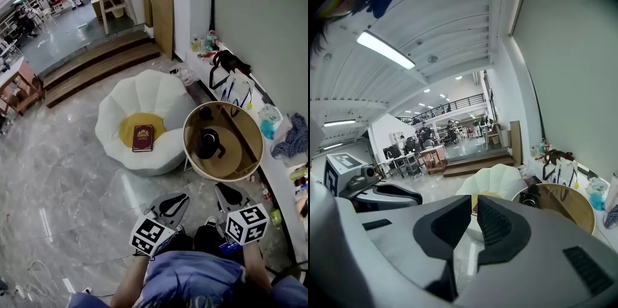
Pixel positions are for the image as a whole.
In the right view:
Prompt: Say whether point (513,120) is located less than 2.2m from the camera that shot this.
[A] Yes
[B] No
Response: A

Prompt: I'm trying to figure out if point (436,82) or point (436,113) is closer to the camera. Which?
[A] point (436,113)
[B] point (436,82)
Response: B

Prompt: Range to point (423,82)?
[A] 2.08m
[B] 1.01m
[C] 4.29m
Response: A

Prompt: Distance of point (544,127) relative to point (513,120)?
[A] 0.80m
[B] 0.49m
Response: A

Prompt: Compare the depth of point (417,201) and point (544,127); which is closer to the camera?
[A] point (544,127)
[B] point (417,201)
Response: B

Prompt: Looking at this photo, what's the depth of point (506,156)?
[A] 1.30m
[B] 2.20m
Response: B

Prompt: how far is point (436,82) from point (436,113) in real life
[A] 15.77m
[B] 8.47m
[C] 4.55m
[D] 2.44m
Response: D

